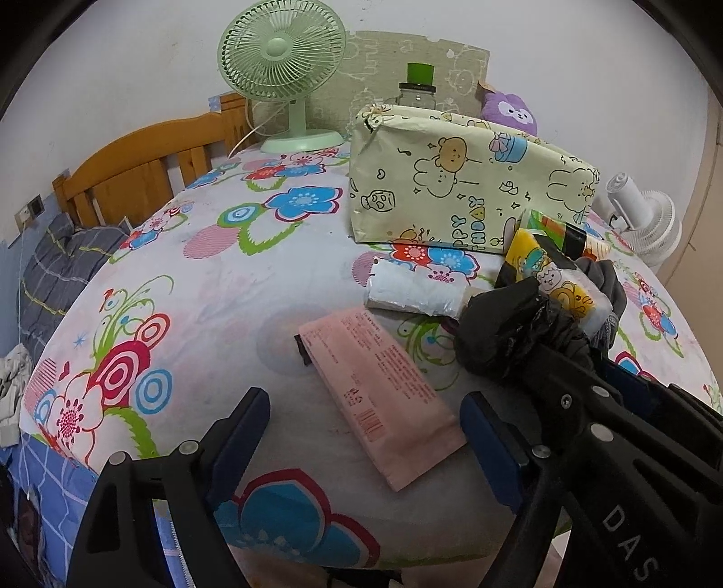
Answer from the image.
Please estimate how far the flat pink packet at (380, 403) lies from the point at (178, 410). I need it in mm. 99 millimeters.
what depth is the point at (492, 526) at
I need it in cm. 7.9 centimeters.
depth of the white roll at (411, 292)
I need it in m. 0.146 meters.
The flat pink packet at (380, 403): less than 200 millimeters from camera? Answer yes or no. Yes.
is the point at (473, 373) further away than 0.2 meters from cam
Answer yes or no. No.
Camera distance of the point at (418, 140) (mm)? 142 millimeters.
